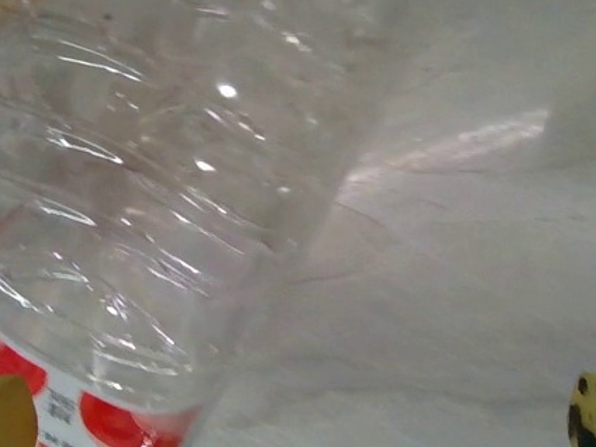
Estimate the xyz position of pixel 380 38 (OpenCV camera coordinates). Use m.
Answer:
(0.017, -0.039, 0.115)

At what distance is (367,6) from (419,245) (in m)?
0.06

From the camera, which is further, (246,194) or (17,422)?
(246,194)

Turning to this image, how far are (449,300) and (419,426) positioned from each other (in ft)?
0.19

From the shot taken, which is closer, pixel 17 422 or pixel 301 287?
pixel 17 422

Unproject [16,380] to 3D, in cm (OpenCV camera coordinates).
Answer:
(-4.6, 2.5, 9.0)

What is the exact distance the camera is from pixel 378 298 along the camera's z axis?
157mm

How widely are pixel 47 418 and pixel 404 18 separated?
11.3 centimetres

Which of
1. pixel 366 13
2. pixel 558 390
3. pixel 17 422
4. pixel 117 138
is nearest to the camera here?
pixel 17 422

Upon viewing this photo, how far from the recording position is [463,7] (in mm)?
107

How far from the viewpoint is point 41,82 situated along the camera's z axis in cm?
12.9

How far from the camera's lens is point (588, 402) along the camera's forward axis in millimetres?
90

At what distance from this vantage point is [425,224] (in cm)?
13.8

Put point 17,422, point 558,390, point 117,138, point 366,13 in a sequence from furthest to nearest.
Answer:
point 558,390 → point 117,138 → point 366,13 → point 17,422

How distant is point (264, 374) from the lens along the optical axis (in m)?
0.19

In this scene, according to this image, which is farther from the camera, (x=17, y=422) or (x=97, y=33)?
(x=97, y=33)

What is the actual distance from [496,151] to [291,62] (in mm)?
50

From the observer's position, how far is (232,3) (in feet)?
0.39

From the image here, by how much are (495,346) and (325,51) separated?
9.3 centimetres

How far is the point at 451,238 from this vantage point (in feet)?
0.46

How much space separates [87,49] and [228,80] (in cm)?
3.4

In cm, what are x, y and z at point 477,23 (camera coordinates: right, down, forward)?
(3.6, -4.0, 10.8)

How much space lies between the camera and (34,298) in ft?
0.37
